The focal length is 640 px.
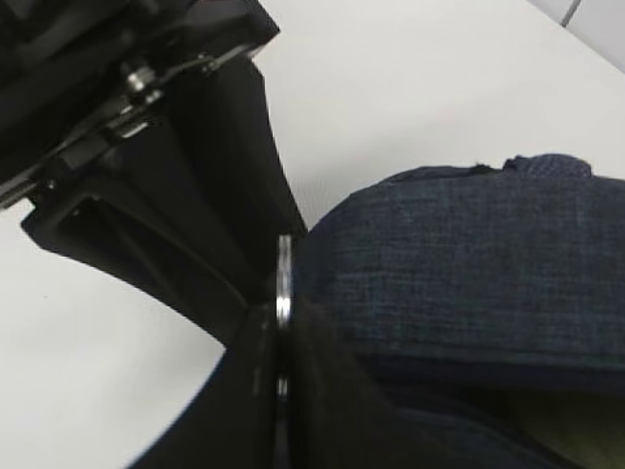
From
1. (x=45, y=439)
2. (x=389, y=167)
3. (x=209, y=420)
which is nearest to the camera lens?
(x=209, y=420)

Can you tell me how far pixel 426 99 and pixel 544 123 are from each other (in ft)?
0.296

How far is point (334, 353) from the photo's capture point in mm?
98

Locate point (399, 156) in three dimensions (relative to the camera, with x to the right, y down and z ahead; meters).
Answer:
(0.061, -0.054, 0.448)

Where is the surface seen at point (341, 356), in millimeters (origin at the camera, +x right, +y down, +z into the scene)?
(4, 18, 97)

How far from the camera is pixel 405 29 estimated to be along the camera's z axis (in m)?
0.539

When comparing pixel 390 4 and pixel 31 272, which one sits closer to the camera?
pixel 31 272

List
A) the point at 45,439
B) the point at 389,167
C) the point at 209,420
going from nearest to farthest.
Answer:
the point at 209,420, the point at 45,439, the point at 389,167

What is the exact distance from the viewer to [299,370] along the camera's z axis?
0.095m

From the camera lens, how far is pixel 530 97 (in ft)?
1.656

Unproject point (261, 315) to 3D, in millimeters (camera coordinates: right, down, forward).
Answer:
(-9, 14, 111)

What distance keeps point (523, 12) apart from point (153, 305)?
1.402ft

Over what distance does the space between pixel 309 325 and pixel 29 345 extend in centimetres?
26.8

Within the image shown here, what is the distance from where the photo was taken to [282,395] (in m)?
0.108

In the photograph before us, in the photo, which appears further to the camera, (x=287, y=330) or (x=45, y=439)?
(x=45, y=439)

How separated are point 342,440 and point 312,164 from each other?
36.3 cm

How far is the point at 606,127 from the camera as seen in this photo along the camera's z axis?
0.494 meters

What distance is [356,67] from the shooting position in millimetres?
501

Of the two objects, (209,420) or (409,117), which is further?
(409,117)

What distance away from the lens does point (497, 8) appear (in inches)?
22.58

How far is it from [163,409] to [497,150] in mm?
293

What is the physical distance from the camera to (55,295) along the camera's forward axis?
34.7cm
